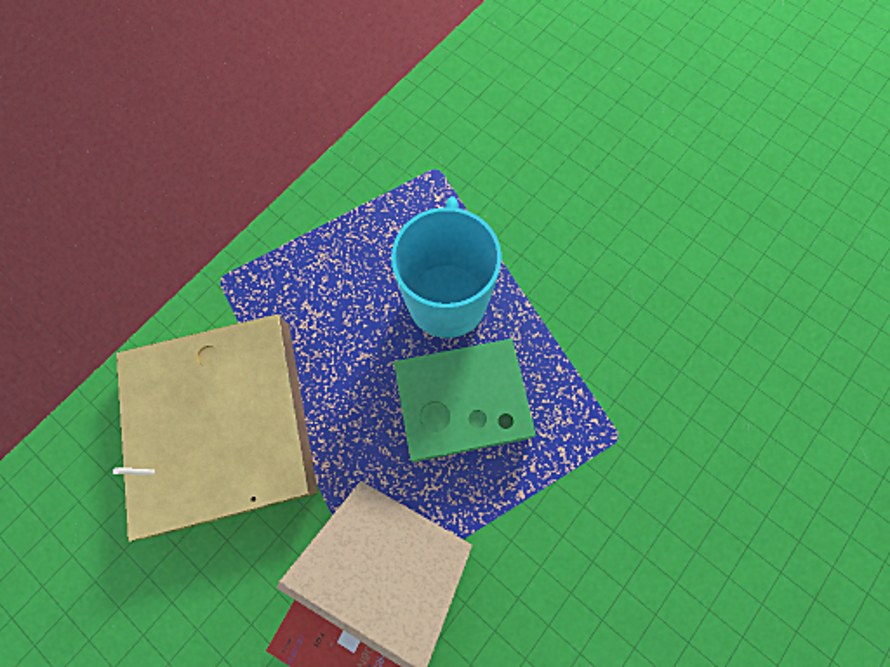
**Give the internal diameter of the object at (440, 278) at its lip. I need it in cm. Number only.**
8.3

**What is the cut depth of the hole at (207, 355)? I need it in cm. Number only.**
0.4

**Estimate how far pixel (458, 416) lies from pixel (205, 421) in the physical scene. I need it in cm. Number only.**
22.1

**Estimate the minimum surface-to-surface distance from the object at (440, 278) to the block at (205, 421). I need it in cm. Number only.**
11.7

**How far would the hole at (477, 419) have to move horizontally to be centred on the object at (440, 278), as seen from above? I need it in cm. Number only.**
12.6

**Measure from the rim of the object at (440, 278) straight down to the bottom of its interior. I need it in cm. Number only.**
9.9

